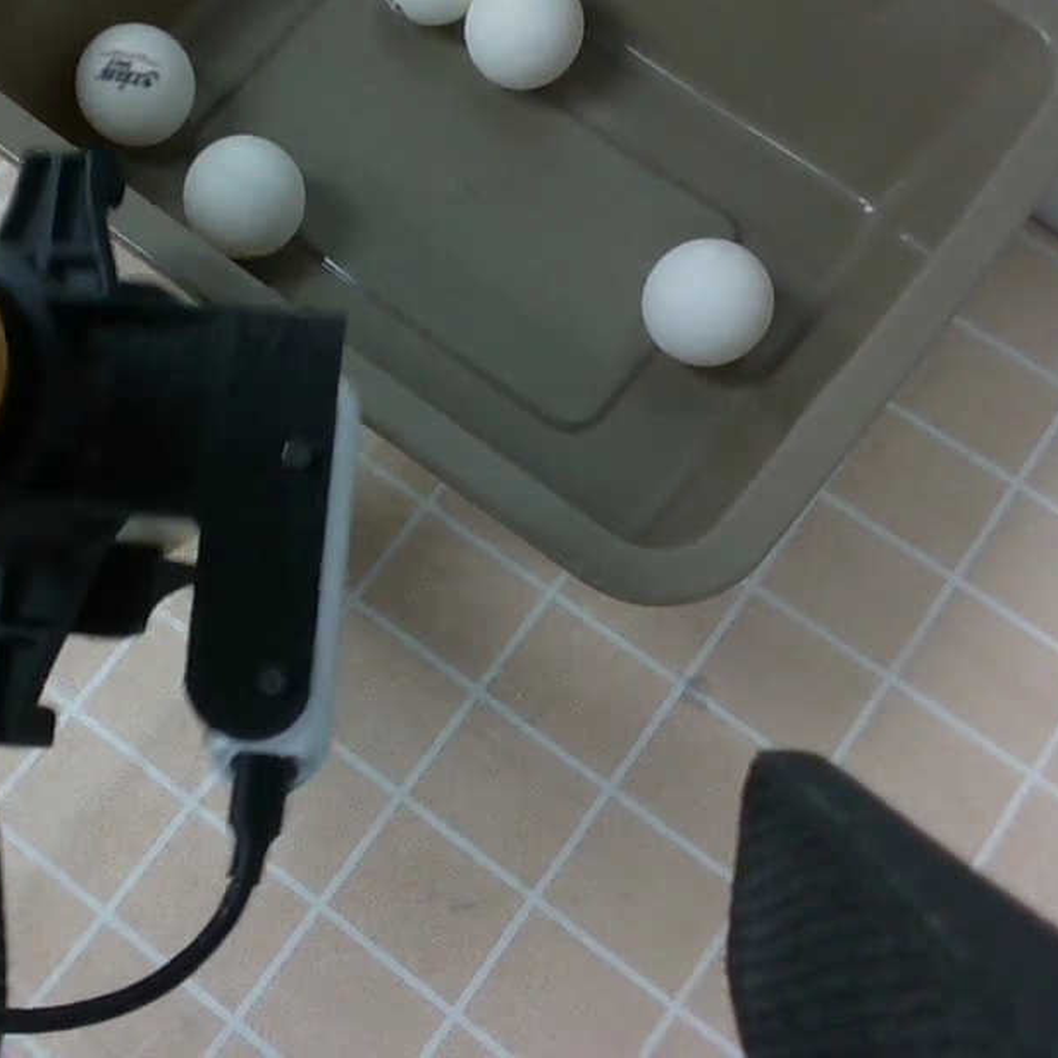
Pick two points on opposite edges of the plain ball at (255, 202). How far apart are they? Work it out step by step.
Actual size ≈ 4.0 cm
Endpoints: (196, 157), (295, 233)
Size in pixels = √((295 − 196)² + (233 − 157)²) = 125 px
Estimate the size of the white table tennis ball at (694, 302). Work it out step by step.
Actual size ≈ 4.0 cm
Endpoints: (642, 302), (773, 302)
Size in pixels = 773 − 642 = 131 px
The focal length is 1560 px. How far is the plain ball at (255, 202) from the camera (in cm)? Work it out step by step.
Distance = focal length × actual size ÷ size in pixels = 1560 × 4.0 ÷ 125 = 49.9 cm
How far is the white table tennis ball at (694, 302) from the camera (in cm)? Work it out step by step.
Distance = focal length × actual size ÷ size in pixels = 1560 × 4.0 ÷ 131 = 47.6 cm
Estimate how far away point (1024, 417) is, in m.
0.509
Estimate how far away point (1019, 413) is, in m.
0.509
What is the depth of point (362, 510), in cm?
49.8
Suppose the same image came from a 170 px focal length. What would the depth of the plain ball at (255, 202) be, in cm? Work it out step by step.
Distance = focal length × actual size ÷ size in pixels = 170 × 4.0 ÷ 125 = 5.4 cm
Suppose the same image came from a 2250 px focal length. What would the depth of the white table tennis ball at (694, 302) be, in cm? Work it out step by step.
Distance = focal length × actual size ÷ size in pixels = 2250 × 4.0 ÷ 131 = 68.7 cm
